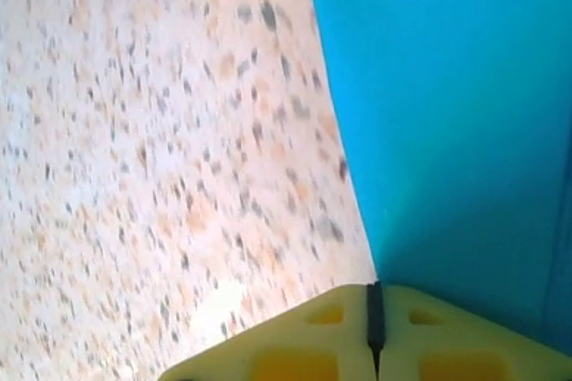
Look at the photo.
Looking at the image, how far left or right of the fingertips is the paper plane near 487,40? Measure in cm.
Right 1.4 centimetres.

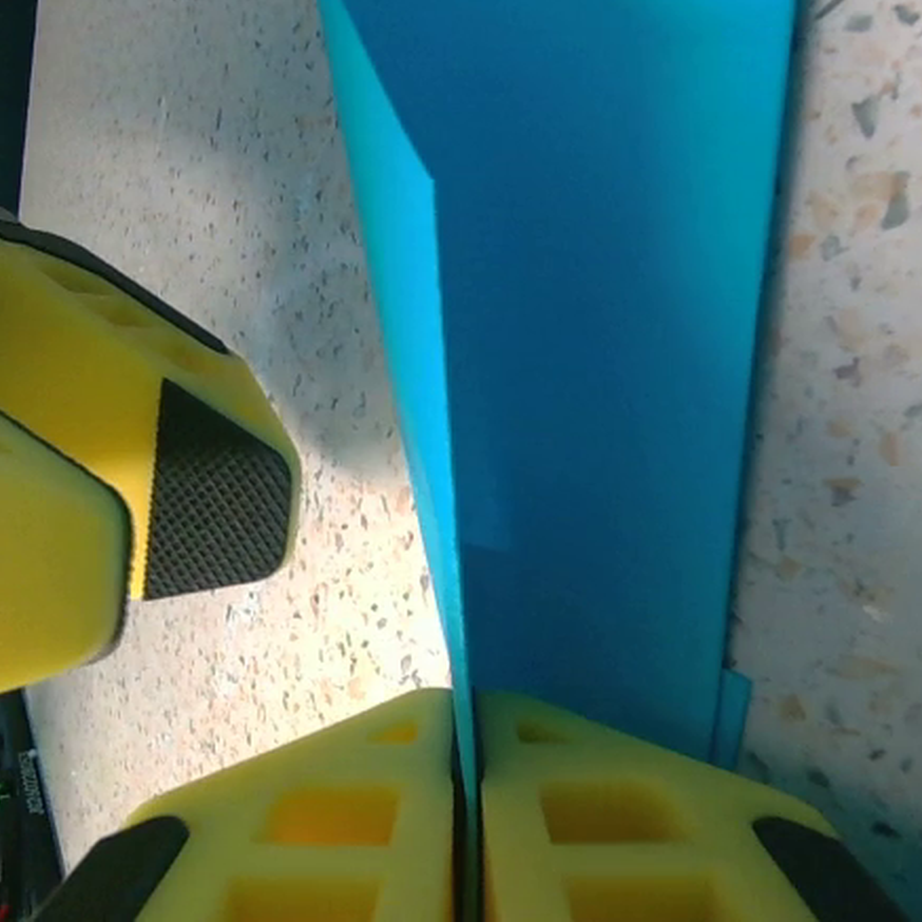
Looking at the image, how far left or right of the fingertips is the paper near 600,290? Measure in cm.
Right 1.5 centimetres.

